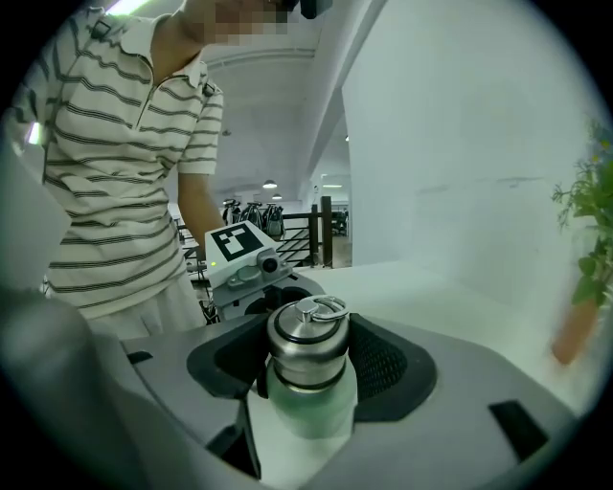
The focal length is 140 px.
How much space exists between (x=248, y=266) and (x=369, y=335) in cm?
13.8

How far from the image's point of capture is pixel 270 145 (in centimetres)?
325.6

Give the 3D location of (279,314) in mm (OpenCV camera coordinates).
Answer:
(-18, 46, 88)

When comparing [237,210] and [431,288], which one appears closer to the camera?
[431,288]

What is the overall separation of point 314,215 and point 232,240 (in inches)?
84.05

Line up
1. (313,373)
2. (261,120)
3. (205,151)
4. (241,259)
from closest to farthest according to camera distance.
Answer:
1. (313,373)
2. (241,259)
3. (205,151)
4. (261,120)

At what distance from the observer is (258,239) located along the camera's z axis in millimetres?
177

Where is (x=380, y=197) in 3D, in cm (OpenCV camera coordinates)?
(38.9, -24.5, 69.9)

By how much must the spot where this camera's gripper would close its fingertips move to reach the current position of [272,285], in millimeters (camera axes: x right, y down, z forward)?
(-33, -4, 56)

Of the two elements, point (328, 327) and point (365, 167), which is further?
point (365, 167)

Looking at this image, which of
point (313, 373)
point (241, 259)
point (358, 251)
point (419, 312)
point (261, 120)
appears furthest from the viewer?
point (261, 120)

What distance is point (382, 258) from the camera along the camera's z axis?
726mm

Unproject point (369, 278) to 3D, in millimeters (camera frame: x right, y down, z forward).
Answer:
(195, 108, 428)

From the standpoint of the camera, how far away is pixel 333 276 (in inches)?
18.60

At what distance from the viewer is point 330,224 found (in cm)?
225.8

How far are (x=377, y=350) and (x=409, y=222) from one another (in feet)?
1.980

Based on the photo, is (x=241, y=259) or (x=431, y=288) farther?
(x=431, y=288)

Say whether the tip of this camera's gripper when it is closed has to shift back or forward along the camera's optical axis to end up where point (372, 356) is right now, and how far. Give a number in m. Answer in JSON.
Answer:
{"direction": "back", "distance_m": 0.042}

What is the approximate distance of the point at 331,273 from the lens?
0.498 metres

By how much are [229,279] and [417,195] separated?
0.622 m

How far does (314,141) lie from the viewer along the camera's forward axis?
198.9 centimetres

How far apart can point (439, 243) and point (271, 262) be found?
51.7cm

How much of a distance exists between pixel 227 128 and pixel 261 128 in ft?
2.617

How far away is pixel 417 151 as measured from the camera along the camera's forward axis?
1.325ft

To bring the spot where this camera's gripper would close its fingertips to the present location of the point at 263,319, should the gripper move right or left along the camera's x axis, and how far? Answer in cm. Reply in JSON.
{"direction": "left", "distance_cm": 2.0}

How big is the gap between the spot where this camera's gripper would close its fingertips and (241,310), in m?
0.065

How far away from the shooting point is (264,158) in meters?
3.566
